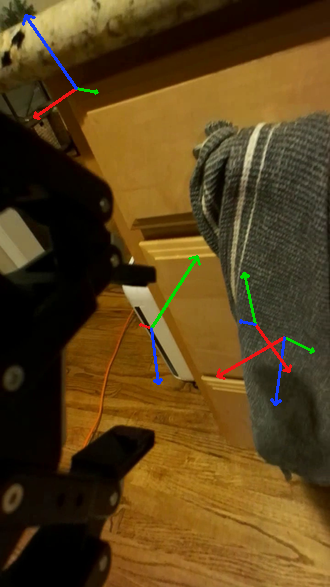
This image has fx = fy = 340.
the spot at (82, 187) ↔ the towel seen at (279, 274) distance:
204 mm
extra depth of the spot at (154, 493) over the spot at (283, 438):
488 mm
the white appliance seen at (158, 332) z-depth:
866 mm
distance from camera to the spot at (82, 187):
101 mm
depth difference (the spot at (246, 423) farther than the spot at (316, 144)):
438 mm
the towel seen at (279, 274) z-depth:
268 mm
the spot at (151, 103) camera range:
258 mm
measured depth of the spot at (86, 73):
265 mm
